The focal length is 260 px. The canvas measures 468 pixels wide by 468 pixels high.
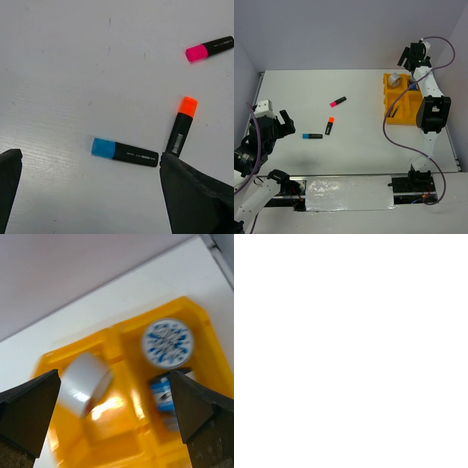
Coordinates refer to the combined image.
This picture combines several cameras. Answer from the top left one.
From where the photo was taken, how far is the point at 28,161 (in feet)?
1.18

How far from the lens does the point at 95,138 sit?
1.249 feet

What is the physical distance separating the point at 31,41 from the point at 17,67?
0.05 meters

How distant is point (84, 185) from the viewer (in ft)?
1.22

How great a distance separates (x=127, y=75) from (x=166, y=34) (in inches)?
4.61

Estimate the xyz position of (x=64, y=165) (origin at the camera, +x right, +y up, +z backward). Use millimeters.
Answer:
(-78, -72, -371)

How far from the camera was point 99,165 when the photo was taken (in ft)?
1.26

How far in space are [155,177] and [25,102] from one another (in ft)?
0.76

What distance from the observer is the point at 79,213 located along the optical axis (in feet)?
1.18

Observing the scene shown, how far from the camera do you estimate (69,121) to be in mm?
390

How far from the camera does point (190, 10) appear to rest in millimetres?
504

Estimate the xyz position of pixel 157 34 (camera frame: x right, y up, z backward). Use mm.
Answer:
(72, 149, -472)

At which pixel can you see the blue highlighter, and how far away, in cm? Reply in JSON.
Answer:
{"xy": [124, 152], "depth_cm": 38.4}

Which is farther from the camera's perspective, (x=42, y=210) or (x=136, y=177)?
(x=136, y=177)

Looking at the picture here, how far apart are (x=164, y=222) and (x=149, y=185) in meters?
0.06

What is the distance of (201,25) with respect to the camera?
0.50 metres

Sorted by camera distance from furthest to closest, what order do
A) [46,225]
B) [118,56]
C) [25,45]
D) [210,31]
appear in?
[210,31] → [118,56] → [25,45] → [46,225]

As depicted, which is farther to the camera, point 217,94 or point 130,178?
point 217,94
